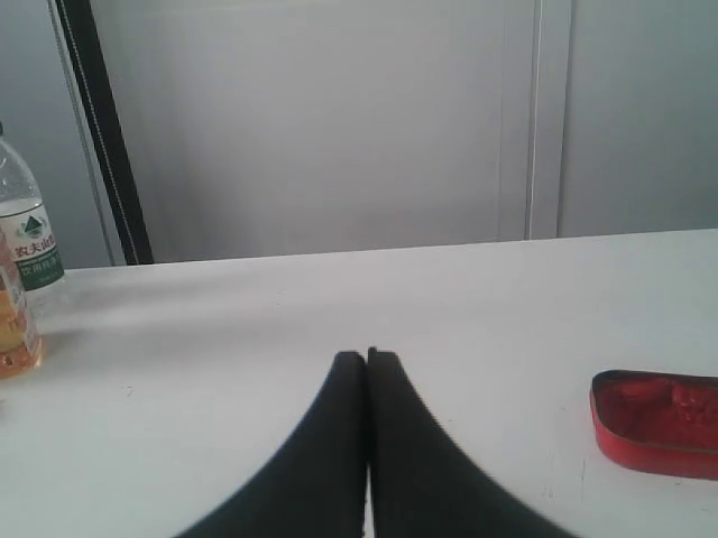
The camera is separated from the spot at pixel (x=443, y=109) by 37.6 inches.
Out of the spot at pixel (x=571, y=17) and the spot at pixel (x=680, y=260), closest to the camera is the spot at pixel (x=680, y=260).
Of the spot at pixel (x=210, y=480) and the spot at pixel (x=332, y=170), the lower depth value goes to the spot at pixel (x=210, y=480).
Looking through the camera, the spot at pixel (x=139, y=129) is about 39.6 inches away.
